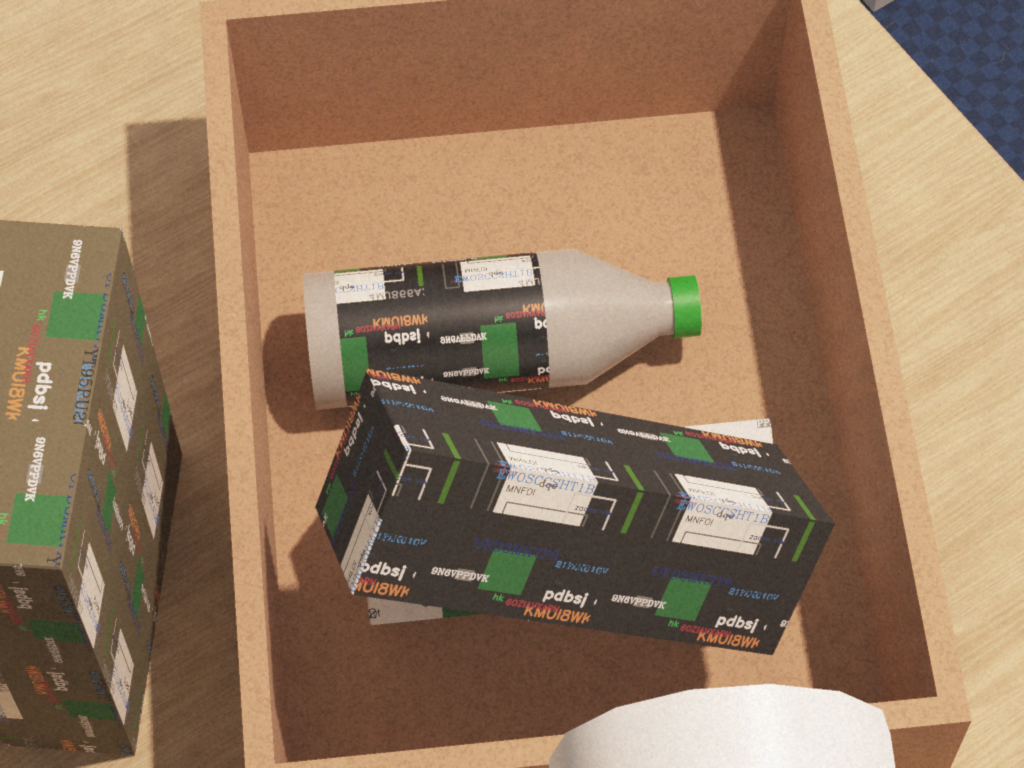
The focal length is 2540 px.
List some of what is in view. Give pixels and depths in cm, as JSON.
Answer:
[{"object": "bottle", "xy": [487, 321], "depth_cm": 120.0}]

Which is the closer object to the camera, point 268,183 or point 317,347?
point 317,347

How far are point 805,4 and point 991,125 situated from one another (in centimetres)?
123.6

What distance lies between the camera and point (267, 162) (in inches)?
51.85

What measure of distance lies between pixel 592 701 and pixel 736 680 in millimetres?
68

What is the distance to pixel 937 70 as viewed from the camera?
8.015 ft

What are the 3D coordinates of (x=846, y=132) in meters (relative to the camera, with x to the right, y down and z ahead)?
(0.156, -0.117, 1.185)

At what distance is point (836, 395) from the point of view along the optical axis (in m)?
1.227

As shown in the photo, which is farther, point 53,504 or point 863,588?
point 863,588

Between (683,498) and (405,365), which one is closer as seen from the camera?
(683,498)

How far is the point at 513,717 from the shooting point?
1175 mm

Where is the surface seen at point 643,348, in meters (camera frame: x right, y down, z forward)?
(0.066, -0.018, 1.265)

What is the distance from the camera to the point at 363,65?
1261mm

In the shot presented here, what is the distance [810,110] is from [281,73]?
0.859ft

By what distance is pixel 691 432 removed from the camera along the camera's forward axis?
1089mm

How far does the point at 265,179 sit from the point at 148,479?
0.221m

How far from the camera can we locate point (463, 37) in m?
1.249

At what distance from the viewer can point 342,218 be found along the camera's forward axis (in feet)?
4.268
